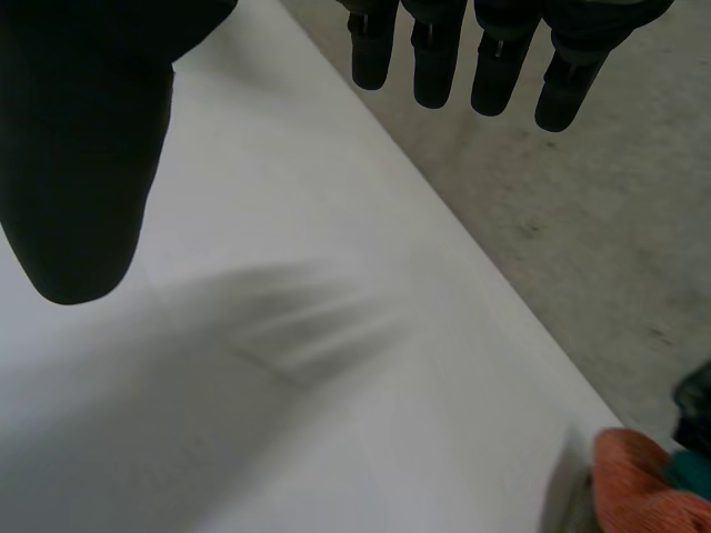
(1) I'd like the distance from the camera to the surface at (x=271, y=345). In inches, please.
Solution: 9.4 in
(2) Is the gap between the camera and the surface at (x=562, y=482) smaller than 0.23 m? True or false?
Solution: False
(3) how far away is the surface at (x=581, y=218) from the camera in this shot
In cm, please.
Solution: 59.3 cm
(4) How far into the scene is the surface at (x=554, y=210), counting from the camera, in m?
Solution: 0.610 m
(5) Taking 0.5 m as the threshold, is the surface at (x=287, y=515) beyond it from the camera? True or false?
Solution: False
